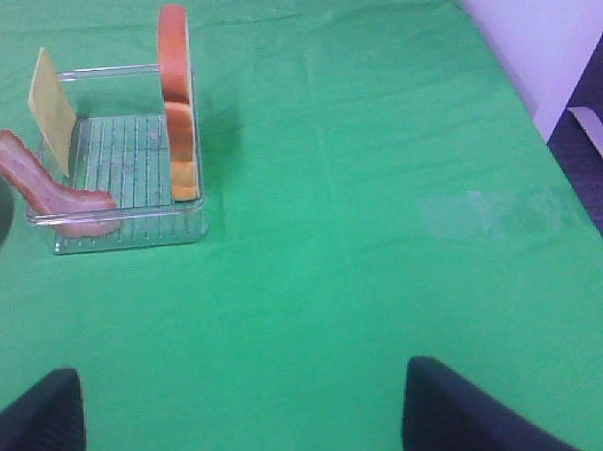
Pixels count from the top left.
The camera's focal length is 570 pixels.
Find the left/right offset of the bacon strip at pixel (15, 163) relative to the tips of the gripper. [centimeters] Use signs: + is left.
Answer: 15.3
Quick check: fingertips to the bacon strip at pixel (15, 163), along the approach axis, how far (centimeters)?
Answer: 31.4
